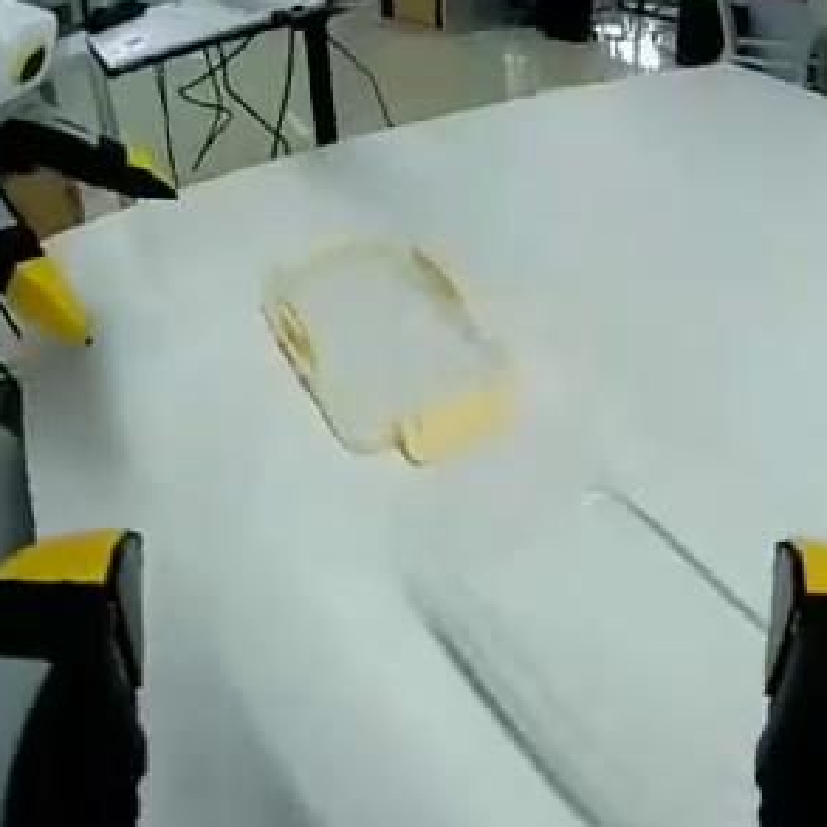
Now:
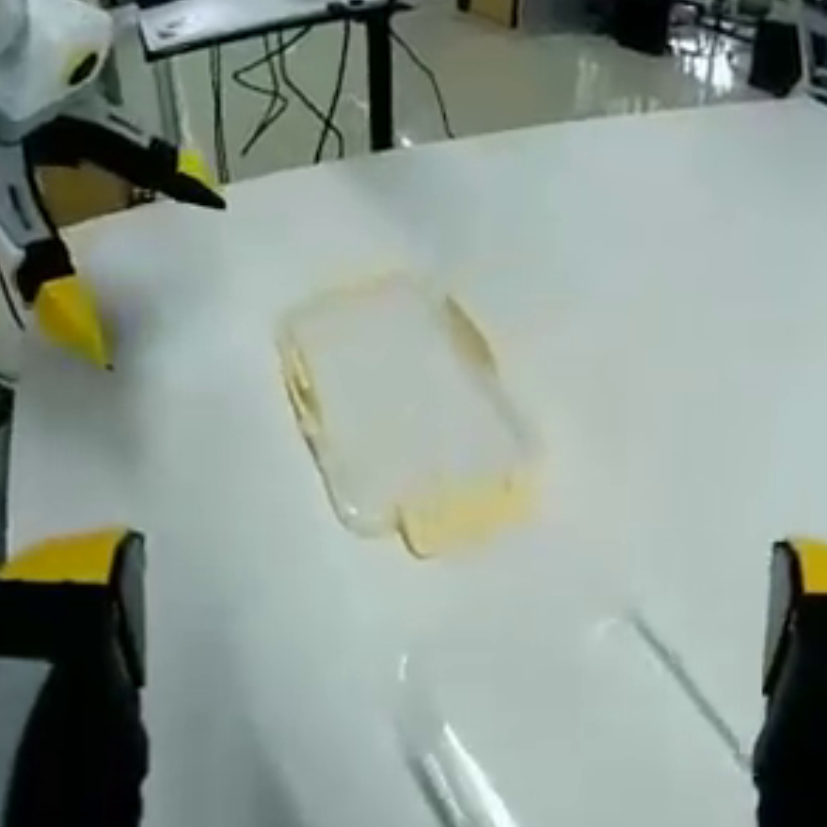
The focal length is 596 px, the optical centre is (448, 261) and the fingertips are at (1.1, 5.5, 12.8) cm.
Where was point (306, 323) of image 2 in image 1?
[288, 283]
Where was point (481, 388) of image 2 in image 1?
[454, 321]
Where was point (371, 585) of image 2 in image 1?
[374, 492]
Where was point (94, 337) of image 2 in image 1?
[73, 315]
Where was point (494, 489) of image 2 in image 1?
[478, 403]
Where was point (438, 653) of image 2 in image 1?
[444, 538]
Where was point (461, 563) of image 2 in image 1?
[456, 465]
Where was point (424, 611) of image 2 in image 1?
[426, 506]
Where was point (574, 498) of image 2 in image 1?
[550, 401]
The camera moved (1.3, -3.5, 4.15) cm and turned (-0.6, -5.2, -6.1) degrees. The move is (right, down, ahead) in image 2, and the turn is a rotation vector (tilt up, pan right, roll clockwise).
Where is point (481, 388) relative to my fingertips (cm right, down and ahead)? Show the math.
Match in image 1: (454, 321)
Lens distortion: small
Without the rotation = (454, 321) rotated by (0.6, 5.2, 6.1) degrees = (502, 318)
Disparity in y = 318 − 388 = -70 px
Pixels from centre = 318 − 261 = 57 px
Depth = (focal length × move down − pixels from centre × move ahead) / disparity = (596 × (-3.5) − 57 × 4.15) / (-70) = (-2086 − 236.55) / (-70) = -2322.55 / (-70) = 33.2 cm
Right of the camera = (x − centre x) × depth / focal length = (481 − 448) × 33.2 / 596 = 1.8 cm
Down from the camera = (y − centre y) × depth / focal length = (388 − 261) × 33.2 / 596 = 7.1 cm
Offset = (right, down, depth) − fingertips = (1.8, 7.1, 33.2) − (1.1, 5.5, 12.8) = (0.7, 1.6, 20.4) cm
Between the fingers? no
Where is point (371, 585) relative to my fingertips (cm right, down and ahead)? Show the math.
Match in image 1: (374, 492)
Lens distortion: too large to triangulate
Depth ≈ 22.3 cm
Right of the camera ≈ -3.3 cm
Down from the camera ≈ 13.7 cm
Offset = (right, down, depth) − fingertips = (-3.3, 13.7, 22.3) − (1.1, 5.5, 12.8) = (-4.4, 8.2, 9.5) cm
Between the fingers? no
